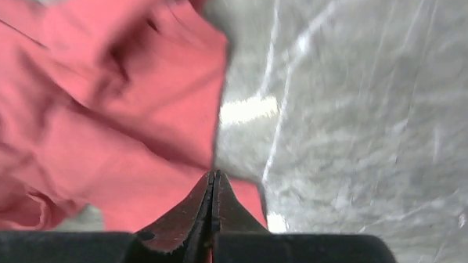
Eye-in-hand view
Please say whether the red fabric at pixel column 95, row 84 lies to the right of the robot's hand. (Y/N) N
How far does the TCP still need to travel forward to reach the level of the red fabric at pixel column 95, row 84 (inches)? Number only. 7
